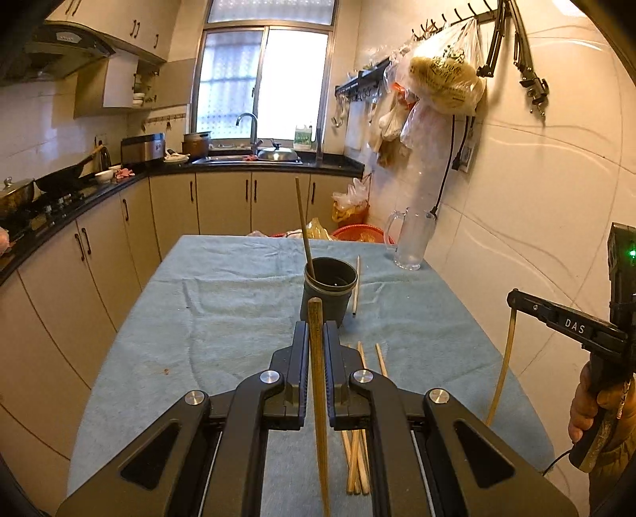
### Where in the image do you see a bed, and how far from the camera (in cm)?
This photo doesn't show any bed.

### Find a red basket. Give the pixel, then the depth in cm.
<364, 233>, 110 cm

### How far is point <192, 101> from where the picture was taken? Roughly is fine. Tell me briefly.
I'd say 151 cm.

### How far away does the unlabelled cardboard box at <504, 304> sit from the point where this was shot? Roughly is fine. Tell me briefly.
I can't find the unlabelled cardboard box in this picture.

